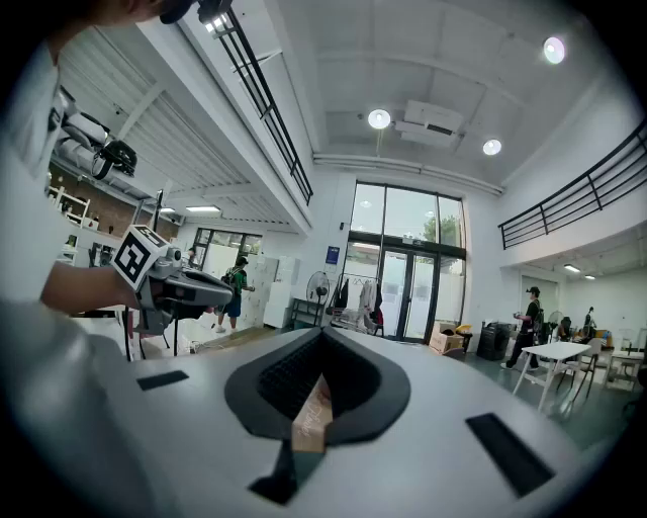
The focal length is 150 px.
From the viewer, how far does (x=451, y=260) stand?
11.983 ft

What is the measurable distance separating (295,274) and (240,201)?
88.30 inches

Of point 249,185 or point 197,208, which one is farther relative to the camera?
point 197,208

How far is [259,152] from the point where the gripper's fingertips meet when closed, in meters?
2.28

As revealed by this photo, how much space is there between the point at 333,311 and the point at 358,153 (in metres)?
4.66

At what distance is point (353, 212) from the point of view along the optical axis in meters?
4.35

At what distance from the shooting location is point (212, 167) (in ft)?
6.64

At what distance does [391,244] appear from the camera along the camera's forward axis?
13.061 feet

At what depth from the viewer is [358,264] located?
4.03 metres

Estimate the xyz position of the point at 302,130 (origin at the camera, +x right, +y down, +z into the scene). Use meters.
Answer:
(-0.576, -3.284, 3.334)

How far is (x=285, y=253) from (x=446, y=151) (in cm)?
583.1

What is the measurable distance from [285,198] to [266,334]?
2811 millimetres

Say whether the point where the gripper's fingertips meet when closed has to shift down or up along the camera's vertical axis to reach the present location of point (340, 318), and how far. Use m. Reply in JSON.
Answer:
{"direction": "down", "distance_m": 1.429}

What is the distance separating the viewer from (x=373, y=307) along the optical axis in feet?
10.47

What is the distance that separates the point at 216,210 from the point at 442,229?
6.01 m

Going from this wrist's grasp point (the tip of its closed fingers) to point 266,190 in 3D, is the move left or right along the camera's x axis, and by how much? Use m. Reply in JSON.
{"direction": "left", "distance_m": 0.908}

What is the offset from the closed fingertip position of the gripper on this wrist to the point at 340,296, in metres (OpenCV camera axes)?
(0.368, 0.923, 3.395)

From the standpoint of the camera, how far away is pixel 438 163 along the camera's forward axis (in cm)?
366.2

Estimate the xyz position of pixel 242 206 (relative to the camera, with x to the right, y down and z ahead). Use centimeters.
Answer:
(-210.9, -123.7, 353.9)

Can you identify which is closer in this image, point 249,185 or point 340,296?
point 249,185

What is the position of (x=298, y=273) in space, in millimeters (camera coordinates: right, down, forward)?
(-681, 481, 3949)

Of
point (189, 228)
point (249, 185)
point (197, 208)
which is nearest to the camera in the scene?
point (249, 185)

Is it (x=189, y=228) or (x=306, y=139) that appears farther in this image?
(x=189, y=228)

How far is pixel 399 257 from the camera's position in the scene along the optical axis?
391.3 centimetres

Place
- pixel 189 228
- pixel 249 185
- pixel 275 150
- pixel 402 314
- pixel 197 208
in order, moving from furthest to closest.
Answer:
pixel 189 228, pixel 402 314, pixel 197 208, pixel 249 185, pixel 275 150

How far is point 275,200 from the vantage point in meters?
2.52

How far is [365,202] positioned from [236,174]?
349.4cm
